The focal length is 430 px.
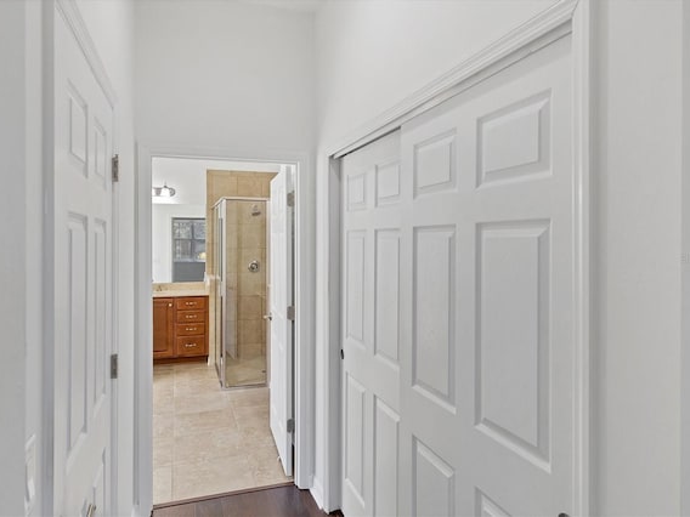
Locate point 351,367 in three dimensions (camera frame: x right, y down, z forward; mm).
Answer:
(34, 566, 2245)

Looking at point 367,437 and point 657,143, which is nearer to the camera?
point 657,143

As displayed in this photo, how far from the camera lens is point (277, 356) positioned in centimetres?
317

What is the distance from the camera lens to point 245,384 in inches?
183

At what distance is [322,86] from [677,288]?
219 cm

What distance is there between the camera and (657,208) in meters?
0.74

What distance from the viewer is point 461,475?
131cm

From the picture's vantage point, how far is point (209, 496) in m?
2.55

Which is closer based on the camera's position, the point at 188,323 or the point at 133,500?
the point at 133,500

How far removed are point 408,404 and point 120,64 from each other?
1.81 meters

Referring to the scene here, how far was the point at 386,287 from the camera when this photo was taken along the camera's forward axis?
73.1 inches

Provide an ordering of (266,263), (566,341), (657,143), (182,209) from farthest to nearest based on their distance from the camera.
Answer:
(182,209) → (266,263) → (566,341) → (657,143)

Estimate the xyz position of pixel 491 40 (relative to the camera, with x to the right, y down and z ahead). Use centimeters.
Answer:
(38, -57, 113)

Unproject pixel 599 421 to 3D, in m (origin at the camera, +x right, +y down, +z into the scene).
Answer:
(0.49, 0.32, 0.84)

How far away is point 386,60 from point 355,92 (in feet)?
1.12

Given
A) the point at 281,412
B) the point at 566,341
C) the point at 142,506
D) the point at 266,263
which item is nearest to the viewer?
the point at 566,341

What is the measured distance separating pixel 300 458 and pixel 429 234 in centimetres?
183

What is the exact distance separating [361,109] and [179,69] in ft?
3.72

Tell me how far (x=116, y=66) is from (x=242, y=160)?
2.96ft

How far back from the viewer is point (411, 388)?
159 cm

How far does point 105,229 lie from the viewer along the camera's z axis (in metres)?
1.55

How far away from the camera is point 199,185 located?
5.79m
